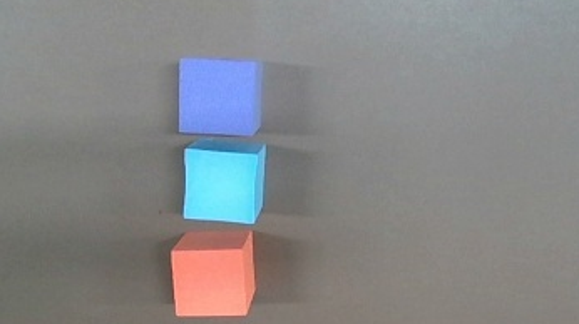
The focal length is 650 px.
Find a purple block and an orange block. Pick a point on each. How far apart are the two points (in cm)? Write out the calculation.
Purple block: at (218, 97), depth ≈ 52.1 cm
Orange block: at (211, 273), depth ≈ 55.7 cm
Offset in the image plane ≈ 14.7 cm
Depth offset = 55.7 - 52.1 = 3.6 cm
Straight-line distance = √(offset in the image plane² + depth offset²) = √(14.7² + 3.6²) = 15.1 cm
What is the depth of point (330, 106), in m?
0.581
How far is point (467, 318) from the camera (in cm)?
62.3
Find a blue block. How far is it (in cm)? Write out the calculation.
Location: (226, 181)
Edge pixels: (223, 222), (226, 147)
Size in the image = √((226 - 223)² + (222 - 147)²) = 75 px
Real size ≈ 6.4 cm
Distance = focal length × real size / size in the image = 650 × 6.4 / 75 = 55.5 cm
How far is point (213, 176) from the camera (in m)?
0.540
